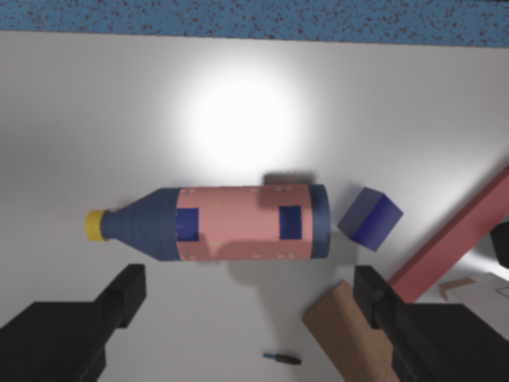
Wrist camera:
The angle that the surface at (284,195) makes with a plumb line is 35 degrees.
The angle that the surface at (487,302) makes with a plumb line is 0 degrees.
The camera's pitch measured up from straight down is 7 degrees.
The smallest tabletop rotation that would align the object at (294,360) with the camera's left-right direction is 11 degrees.
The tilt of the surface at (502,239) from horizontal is 90 degrees.
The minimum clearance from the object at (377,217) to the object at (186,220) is 0.8 in.
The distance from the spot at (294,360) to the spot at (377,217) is 7.0 in.
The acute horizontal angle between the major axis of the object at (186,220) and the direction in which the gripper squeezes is 2 degrees.
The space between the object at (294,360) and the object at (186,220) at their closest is 4.6 in.
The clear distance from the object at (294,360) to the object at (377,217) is 5.5 in.
